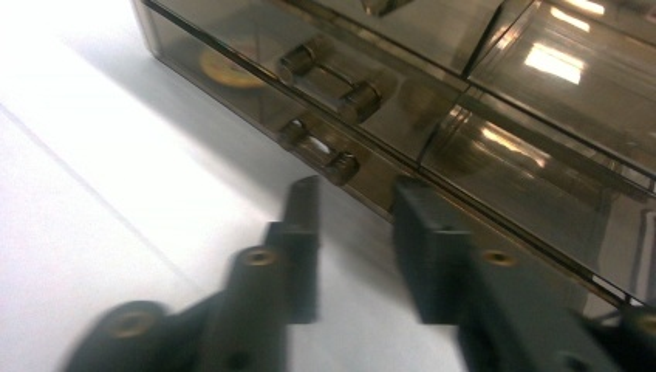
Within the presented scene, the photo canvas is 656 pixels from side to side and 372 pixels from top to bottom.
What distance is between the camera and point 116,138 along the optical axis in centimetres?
15.0

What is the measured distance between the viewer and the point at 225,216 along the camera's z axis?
0.135 metres

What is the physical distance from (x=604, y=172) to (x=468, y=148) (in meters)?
0.032

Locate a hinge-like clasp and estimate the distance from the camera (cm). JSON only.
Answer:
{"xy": [319, 151], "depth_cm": 13.6}

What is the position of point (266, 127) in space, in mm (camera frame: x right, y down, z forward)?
(-28, -27, 157)

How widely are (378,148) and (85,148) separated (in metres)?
0.126

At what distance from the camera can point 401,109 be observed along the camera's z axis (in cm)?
10.2

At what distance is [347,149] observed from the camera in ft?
0.427

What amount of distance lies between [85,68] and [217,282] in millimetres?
140

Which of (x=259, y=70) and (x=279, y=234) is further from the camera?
(x=259, y=70)

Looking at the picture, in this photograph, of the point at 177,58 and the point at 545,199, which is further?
the point at 177,58

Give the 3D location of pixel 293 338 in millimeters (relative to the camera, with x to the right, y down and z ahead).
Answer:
(-11, 51, 112)

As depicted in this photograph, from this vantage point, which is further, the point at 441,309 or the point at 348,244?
the point at 348,244

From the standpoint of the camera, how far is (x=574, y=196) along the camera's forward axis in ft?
0.284

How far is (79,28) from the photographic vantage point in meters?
0.192

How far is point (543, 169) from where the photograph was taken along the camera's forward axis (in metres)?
0.087

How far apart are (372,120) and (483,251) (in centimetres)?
5.8

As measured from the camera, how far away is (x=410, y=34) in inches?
3.37
